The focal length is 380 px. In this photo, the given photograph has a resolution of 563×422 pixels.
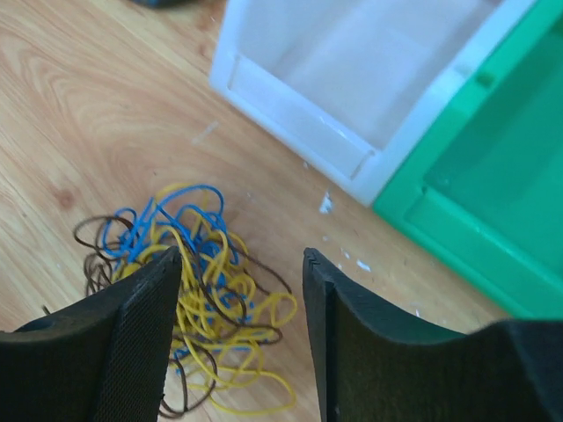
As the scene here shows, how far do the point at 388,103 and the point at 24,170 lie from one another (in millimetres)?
253

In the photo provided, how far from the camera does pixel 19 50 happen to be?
0.28 meters

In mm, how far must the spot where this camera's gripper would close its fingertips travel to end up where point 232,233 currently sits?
83

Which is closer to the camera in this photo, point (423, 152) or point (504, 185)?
point (423, 152)

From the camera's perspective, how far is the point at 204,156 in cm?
24.6

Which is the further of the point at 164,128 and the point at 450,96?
the point at 164,128

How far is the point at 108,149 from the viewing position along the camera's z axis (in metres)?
0.25

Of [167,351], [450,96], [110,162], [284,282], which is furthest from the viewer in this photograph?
[110,162]

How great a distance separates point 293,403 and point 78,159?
8.22 inches

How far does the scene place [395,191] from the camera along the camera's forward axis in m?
0.19

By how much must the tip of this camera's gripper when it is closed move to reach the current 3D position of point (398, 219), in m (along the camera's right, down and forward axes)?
(0.073, -0.015, 0.043)

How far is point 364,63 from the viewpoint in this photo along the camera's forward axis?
0.826 ft

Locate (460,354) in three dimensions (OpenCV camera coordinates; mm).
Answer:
(20, 16, 44)

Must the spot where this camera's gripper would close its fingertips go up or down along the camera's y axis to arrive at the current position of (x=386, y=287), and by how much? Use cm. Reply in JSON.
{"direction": "down", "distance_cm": 2.4}

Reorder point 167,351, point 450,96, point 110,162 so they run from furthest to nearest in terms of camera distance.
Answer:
point 110,162, point 450,96, point 167,351

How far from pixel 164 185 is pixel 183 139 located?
0.112ft

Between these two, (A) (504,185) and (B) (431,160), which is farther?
(A) (504,185)

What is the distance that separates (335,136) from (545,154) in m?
0.13

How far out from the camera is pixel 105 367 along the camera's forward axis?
73mm

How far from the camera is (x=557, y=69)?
239 millimetres

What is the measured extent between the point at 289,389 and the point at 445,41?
0.24 m

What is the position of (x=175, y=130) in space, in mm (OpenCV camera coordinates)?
(-72, -55, 253)

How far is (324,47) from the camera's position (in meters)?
0.26

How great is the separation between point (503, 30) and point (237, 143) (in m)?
0.15

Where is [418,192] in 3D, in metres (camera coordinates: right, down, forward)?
(0.063, -0.009, 0.180)

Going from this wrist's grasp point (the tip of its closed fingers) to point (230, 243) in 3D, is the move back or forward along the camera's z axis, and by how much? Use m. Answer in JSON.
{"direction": "forward", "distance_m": 0.076}

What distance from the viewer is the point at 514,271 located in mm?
174
